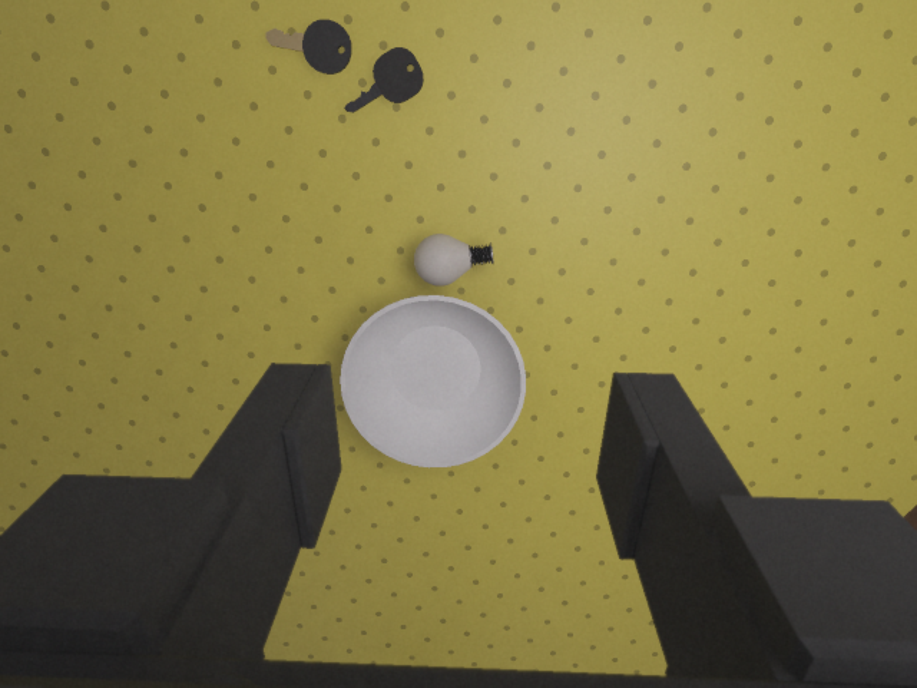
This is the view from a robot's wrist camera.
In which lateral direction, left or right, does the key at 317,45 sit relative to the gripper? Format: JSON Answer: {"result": "left"}
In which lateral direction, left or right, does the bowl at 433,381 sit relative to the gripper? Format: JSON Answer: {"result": "left"}
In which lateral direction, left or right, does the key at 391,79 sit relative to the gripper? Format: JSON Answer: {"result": "left"}
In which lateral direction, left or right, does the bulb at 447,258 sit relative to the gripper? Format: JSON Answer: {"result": "left"}
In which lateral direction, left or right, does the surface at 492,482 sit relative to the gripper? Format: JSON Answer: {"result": "right"}
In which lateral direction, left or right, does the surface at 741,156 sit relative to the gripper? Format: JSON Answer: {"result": "right"}
